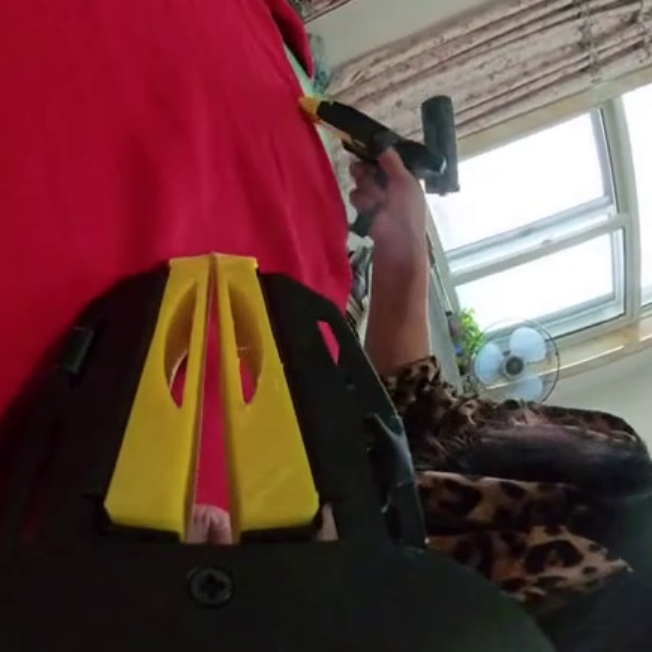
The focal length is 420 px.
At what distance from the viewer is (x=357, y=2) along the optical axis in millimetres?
1981

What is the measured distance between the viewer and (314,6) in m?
2.022

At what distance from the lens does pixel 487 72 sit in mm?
1974

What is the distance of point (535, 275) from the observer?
3.120 meters

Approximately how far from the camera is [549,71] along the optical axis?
1.897 metres

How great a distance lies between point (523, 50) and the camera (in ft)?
6.028

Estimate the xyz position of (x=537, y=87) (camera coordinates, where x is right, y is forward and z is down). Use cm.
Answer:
(123.3, 197.3, -119.2)

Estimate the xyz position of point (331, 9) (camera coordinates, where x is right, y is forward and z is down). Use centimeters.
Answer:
(15.4, 202.9, -178.5)

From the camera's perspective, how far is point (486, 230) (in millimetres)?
3044

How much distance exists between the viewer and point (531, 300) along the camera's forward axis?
127.79 inches

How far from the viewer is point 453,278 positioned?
314.8 cm
